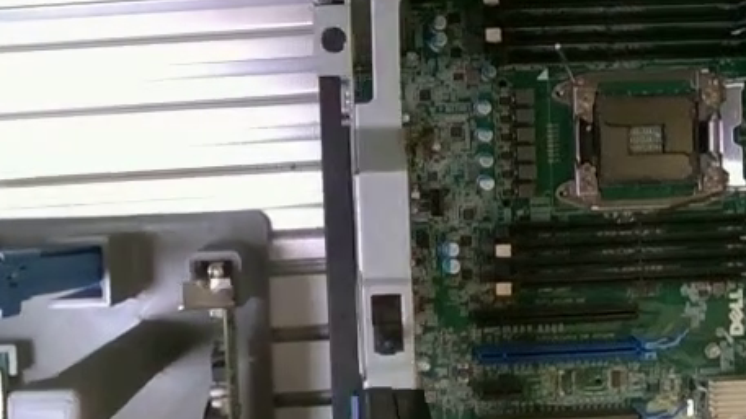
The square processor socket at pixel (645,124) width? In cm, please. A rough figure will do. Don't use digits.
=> eight centimetres
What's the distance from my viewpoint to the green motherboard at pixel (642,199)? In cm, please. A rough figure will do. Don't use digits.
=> thirty-six centimetres
